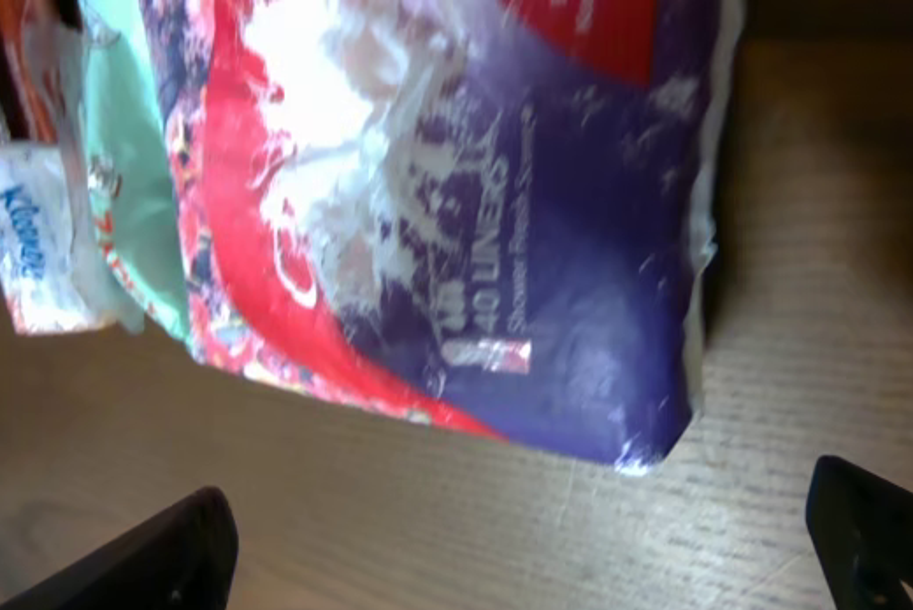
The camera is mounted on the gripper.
Question: What move do the gripper fingers need, in their own frame, to reach the teal pack in centimetres?
Answer: left 9.7 centimetres; up 5.0 centimetres; forward 7.6 centimetres

